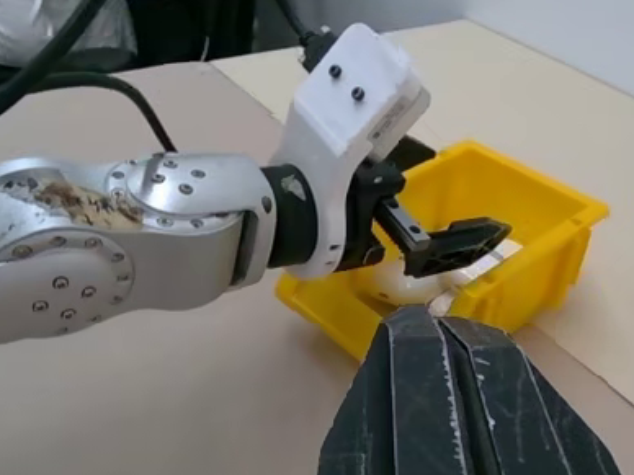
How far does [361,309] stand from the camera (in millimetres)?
367

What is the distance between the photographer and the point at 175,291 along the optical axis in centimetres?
27.4

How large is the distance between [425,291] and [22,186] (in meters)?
0.21

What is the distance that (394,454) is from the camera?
0.06m

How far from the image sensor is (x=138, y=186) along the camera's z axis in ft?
0.86

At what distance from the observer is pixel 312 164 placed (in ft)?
0.96

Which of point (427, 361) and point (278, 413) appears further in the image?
point (278, 413)

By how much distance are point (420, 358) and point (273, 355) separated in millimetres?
321

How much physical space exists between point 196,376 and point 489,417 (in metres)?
0.33

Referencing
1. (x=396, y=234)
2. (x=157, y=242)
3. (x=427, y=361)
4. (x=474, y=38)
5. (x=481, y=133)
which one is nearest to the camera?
(x=427, y=361)

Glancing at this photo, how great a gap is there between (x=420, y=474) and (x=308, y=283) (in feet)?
1.09

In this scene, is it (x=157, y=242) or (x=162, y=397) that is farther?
(x=162, y=397)

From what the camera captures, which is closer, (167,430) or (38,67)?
(38,67)

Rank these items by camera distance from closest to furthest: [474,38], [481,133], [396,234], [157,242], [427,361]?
[427,361], [157,242], [396,234], [481,133], [474,38]

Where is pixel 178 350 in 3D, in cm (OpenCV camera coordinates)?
(-8.1, 6.7, 38.8)

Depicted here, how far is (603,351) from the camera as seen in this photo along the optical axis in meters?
0.39

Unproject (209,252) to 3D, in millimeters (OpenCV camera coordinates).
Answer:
(-43, 6, 269)

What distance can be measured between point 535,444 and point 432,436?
0.01 meters

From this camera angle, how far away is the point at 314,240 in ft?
0.99

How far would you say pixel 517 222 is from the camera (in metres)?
0.45

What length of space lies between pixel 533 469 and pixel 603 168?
1.993ft

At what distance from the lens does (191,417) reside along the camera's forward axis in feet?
1.14

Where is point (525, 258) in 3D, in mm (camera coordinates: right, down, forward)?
(120, 12, 362)
